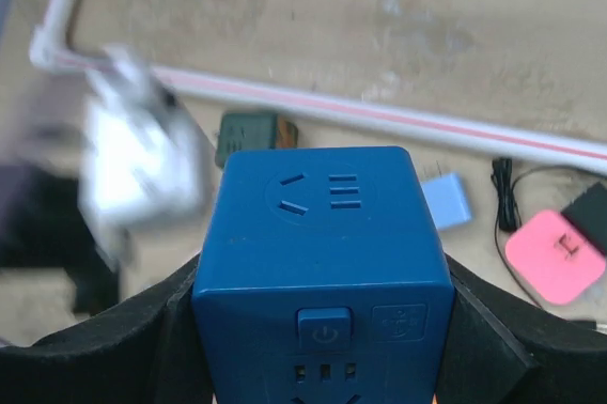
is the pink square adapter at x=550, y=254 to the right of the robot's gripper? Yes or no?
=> yes
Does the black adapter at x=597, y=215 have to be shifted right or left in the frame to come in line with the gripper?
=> left
